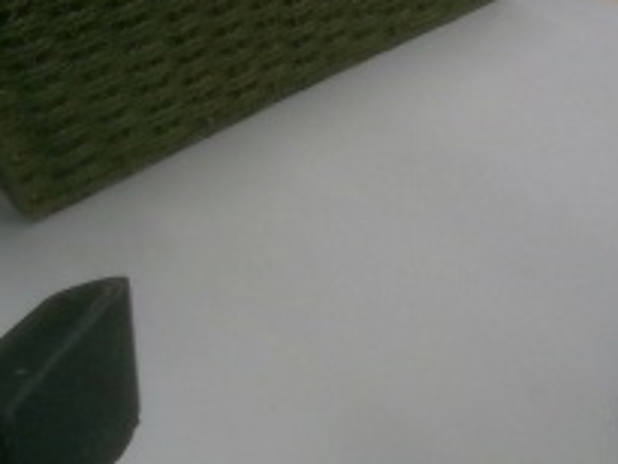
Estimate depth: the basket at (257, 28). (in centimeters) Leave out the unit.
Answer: 38.9
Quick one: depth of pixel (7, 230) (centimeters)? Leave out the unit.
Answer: 34.9
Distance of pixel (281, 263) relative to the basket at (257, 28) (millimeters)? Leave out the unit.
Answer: 161
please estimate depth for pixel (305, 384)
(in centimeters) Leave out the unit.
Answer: 24.6
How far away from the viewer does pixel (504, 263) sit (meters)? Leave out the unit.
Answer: 0.280
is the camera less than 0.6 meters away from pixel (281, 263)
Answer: yep
